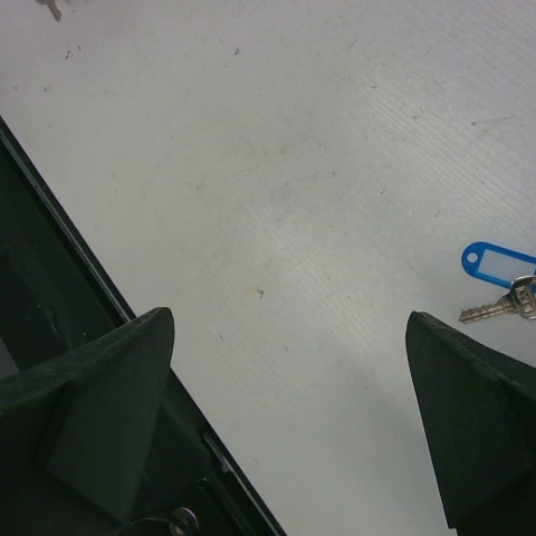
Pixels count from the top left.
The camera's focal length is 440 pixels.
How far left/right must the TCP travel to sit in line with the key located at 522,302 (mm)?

In the left-right direction, the key located at 522,302 is displaced from the claw by 133 millimetres to the right.

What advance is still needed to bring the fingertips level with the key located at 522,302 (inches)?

Only counting the approach direction, the key located at 522,302 is forward of the fingertip plane by 2.6 inches.

